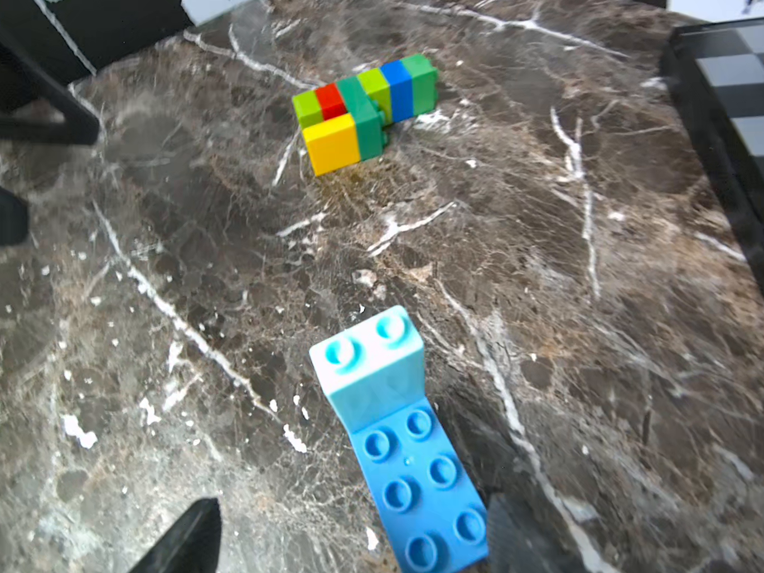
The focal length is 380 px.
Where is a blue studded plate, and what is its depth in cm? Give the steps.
Location: (419, 490)
Opposite edges: (380, 512), (467, 477)
Apparent size = √((467 - 380)² + (512 - 477)²) = 94 px
Actual size ≈ 3.0 cm
Distance = focal length × actual size / apparent size = 380 × 3.0 / 94 = 12.1 cm
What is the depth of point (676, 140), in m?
0.26
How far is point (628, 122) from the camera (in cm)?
27.8
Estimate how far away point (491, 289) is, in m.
0.23
